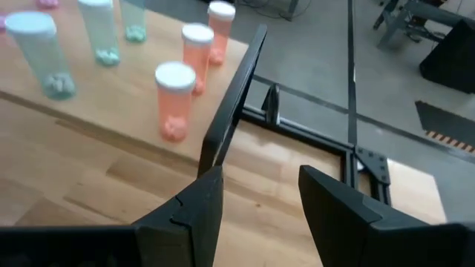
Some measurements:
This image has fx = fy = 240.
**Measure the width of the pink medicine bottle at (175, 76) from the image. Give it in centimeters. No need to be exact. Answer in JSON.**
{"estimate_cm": 2}

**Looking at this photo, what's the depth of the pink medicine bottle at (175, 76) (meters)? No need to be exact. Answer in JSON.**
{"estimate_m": 0.16}

